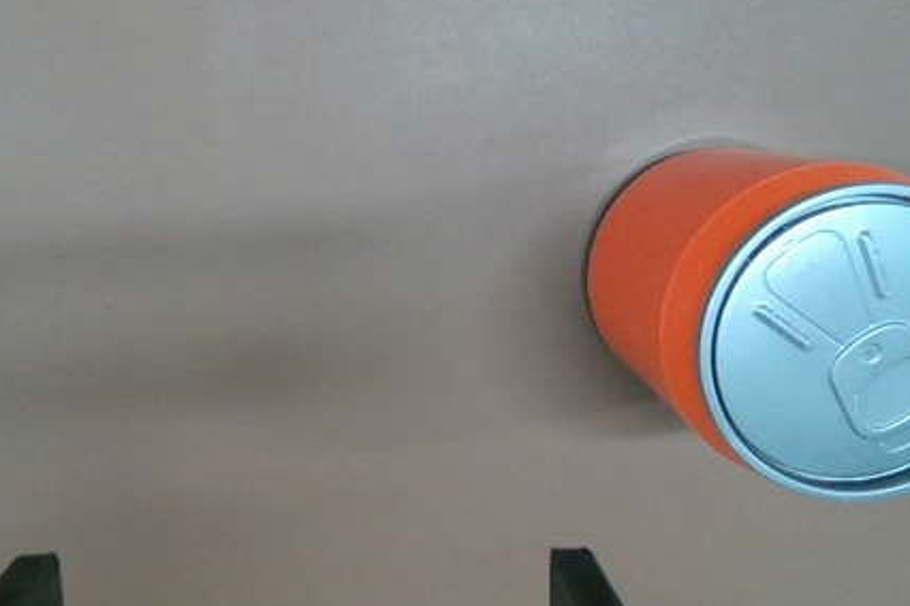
Measured from the fingertips in the gripper frame, the can lies 0.25 meters to the right, 0.00 meters up and 0.25 meters forward.
